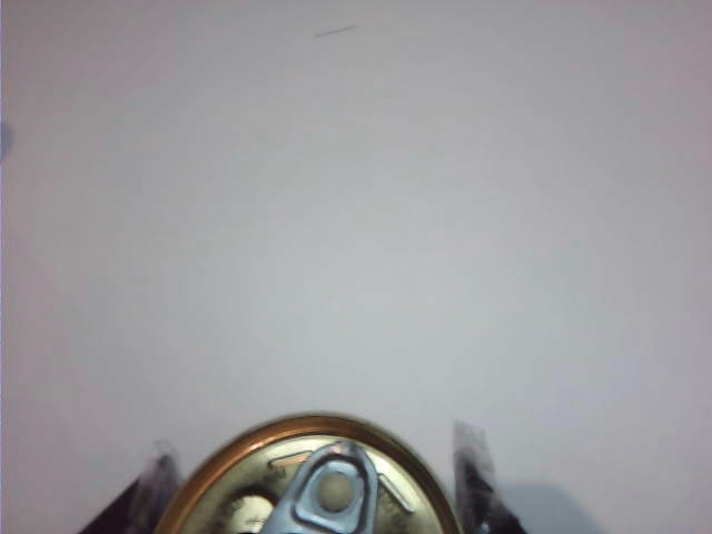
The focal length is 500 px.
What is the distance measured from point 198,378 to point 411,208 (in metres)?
0.093

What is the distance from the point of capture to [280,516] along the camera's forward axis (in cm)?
8.3

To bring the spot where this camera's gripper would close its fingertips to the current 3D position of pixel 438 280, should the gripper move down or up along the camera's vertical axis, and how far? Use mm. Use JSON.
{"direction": "up", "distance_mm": 32}

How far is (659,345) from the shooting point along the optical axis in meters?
0.141

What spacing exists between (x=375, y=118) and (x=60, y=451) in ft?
0.547

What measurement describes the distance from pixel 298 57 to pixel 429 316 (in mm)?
170

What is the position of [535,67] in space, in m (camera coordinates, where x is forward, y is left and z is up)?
(0.230, -0.078, 0.089)

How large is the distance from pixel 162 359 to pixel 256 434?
77 mm

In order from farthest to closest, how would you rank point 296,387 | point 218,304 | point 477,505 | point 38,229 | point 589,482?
point 38,229, point 218,304, point 296,387, point 589,482, point 477,505

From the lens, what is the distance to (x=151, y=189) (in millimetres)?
209

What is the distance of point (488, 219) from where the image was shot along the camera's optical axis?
17.7cm

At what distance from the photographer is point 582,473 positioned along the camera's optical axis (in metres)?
0.123

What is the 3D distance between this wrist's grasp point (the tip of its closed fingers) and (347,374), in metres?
0.051

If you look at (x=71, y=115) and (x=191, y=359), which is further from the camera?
(x=71, y=115)

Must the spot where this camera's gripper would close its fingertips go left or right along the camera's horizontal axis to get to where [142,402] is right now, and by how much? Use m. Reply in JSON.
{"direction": "left", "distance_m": 0.055}

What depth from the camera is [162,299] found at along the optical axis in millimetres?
172

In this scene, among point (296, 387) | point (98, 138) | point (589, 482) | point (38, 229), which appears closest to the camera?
point (589, 482)

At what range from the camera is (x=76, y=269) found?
18.6 cm

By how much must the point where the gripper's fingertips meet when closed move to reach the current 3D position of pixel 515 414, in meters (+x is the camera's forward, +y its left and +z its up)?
(0.038, -0.049, -0.002)

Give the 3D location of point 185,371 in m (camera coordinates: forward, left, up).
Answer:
(0.154, 0.054, -0.032)

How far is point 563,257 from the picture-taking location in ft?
0.535

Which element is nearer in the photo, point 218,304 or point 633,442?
point 633,442

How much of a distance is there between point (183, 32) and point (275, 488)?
28.2 centimetres

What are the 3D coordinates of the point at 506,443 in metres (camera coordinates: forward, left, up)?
(0.129, -0.037, -0.045)

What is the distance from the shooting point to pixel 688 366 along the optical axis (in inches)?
5.35

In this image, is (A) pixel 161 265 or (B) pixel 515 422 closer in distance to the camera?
(B) pixel 515 422

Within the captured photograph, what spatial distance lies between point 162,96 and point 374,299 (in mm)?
167
